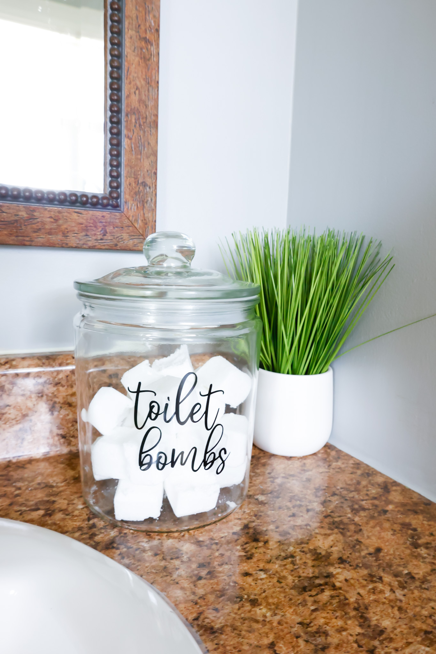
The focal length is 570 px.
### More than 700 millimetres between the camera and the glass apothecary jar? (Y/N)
N.

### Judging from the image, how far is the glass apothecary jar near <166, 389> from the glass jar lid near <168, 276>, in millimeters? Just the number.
86

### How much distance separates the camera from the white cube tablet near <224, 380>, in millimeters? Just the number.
424

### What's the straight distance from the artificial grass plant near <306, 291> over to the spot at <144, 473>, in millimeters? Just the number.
230

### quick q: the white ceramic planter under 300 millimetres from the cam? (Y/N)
N.

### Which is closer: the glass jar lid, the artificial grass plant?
glass jar lid

